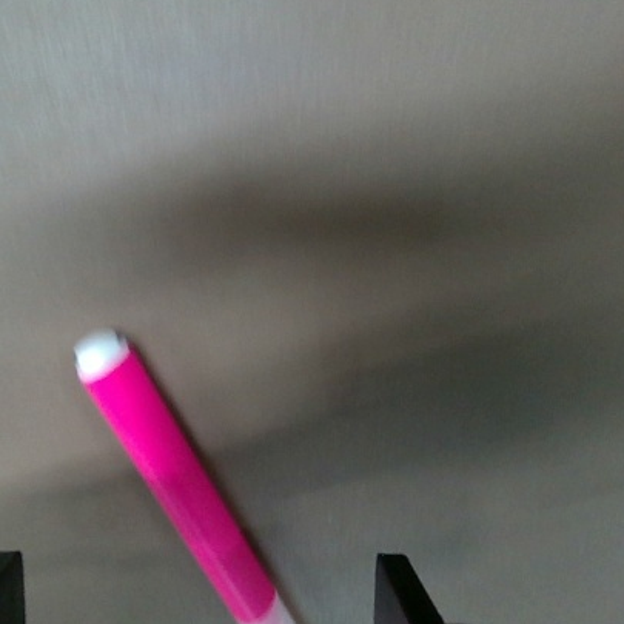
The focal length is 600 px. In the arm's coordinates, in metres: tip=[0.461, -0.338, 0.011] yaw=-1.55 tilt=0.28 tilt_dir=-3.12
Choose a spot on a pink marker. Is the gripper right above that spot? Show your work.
Pink marker: at (116, 379)
Spot straight below the gripper: (204, 532)
Offset right in the picture ≈ -0.021 m
Offset up in the picture ≈ 0.050 m
Picture right, in the arm's axes = (cos(yaw), sin(yaw)) = (cos(-1.55), sin(-1.55)) = (0.021, -1.000)
Picture up, in the arm's axes = (-sin(yaw), cos(yaw)) = (1.000, 0.021)
Move = offset right × picture right + offset up × picture up = -0.021 × (0.021, -1.000) + 0.050 × (1.000, 0.021) = (0.050, 0.022) m
Target = tip + move = (0.461, -0.338) + (0.050, 0.022) = (0.511, -0.316) m
Length of the move = √(0.050² + 0.022²) = 0.055 m
Lined up (within 0.02 m)? 0.055 ≥ 0.02, so no
